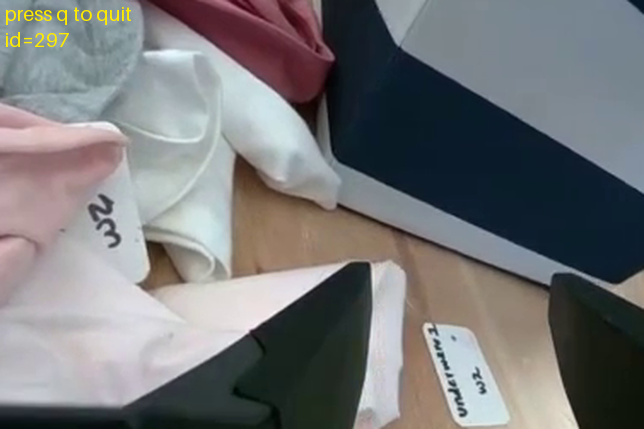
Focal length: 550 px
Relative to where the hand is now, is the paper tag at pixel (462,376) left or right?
right
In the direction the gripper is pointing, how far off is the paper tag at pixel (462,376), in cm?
11.5 centimetres
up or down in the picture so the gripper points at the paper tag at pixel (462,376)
down
